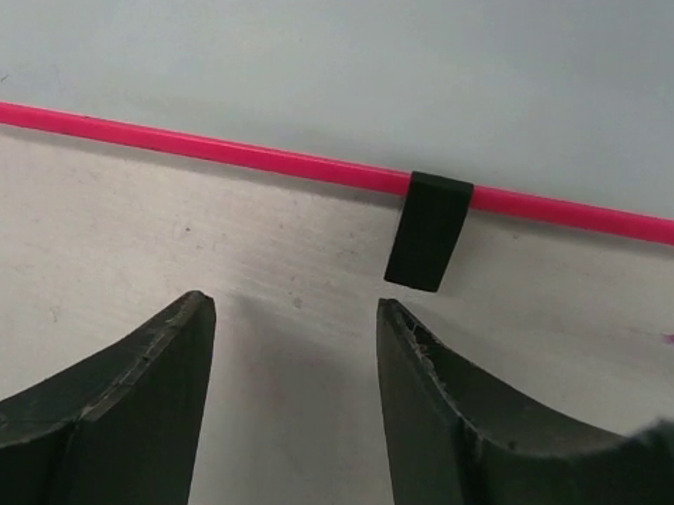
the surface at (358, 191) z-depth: 0.16 m
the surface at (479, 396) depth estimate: 0.09 m
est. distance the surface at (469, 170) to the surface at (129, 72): 0.10 m
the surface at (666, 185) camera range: 0.16 m
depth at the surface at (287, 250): 0.17 m
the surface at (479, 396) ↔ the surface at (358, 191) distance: 0.09 m
